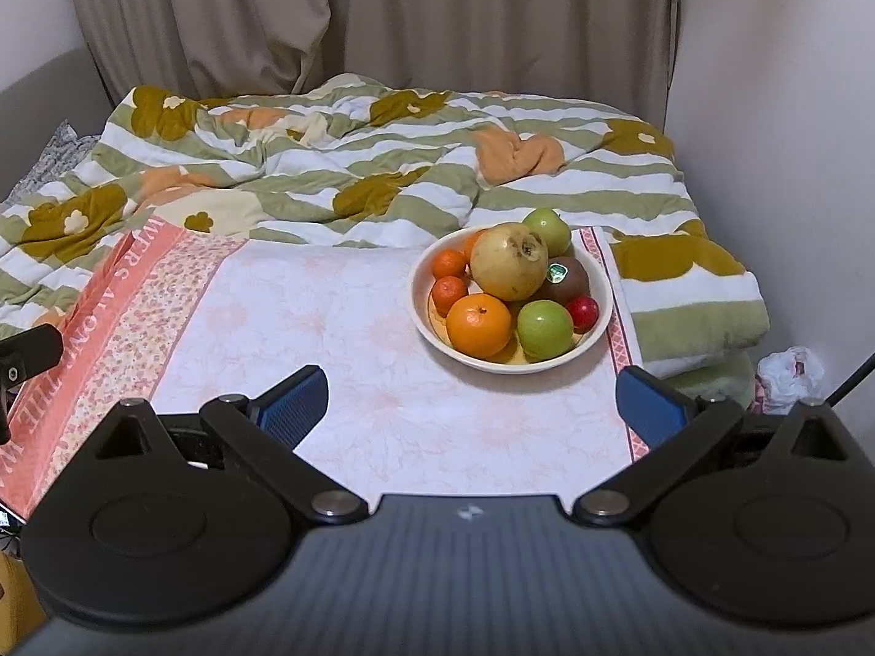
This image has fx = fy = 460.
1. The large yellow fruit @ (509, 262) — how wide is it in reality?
Approximately 71 millimeters
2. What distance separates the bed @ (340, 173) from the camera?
Approximately 987 millimeters
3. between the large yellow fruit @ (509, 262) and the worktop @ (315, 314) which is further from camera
The worktop
